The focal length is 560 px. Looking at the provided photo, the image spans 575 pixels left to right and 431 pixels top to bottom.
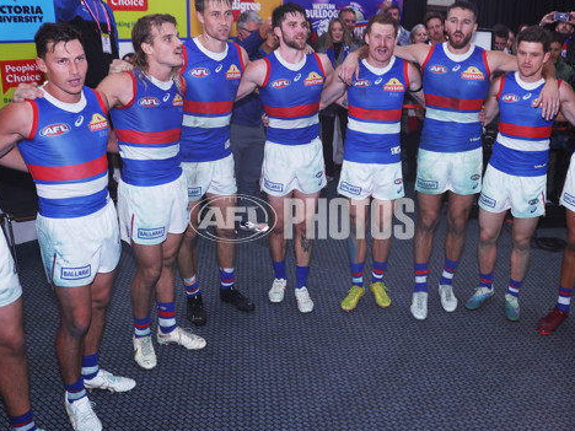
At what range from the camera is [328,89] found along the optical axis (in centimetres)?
341

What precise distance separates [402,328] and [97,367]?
1.77 meters

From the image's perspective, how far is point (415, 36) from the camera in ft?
17.2

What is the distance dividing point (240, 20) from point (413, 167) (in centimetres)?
263

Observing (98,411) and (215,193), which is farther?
(215,193)

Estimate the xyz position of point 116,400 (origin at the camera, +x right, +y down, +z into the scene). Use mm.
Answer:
(-838, 909, 2741)

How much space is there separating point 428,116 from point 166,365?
2.10 metres

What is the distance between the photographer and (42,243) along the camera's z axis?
2321 mm

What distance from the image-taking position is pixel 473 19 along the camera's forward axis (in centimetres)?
318

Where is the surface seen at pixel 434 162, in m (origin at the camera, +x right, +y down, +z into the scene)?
(0.89, -0.32, 3.34)

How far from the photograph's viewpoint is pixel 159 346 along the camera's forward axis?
3212 mm

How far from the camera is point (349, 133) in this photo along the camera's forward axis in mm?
3411

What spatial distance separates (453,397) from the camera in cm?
275

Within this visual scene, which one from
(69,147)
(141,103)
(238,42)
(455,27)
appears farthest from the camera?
(238,42)

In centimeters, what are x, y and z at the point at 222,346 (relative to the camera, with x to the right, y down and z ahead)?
(-37, 76, 321)

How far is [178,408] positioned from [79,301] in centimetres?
74

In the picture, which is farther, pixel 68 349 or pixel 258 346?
pixel 258 346

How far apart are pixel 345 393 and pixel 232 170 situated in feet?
4.72

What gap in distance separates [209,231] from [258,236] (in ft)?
1.46

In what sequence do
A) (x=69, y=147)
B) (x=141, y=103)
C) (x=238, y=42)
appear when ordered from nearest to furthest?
(x=69, y=147) < (x=141, y=103) < (x=238, y=42)

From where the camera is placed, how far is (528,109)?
10.0ft

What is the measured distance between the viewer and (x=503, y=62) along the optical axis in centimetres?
322

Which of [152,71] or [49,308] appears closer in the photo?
[152,71]
